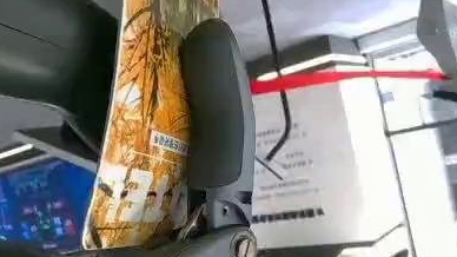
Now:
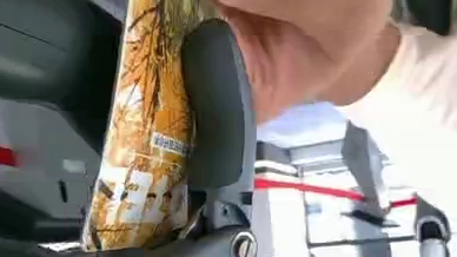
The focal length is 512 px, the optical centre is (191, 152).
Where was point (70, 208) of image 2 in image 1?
hidden
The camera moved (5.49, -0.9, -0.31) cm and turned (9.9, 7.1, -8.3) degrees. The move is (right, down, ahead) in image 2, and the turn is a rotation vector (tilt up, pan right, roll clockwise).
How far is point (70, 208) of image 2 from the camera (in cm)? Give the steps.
In image 1: hidden, so can't triangulate
Depth by eye ≈ 111.9 cm
